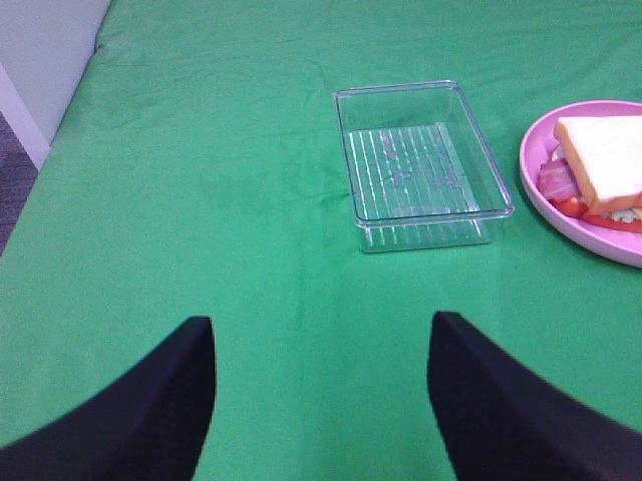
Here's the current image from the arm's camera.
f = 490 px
Q: can u tell if the sandwich is left or right of gripper
A: Right.
Q: Depth to the sandwich, please.
A: 0.428 m.
